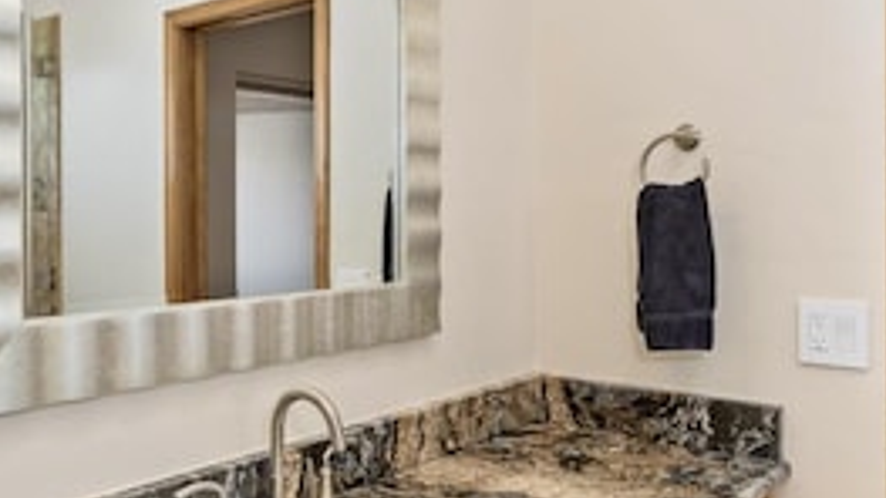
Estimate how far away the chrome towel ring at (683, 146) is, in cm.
176.2
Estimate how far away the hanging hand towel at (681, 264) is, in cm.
168.7
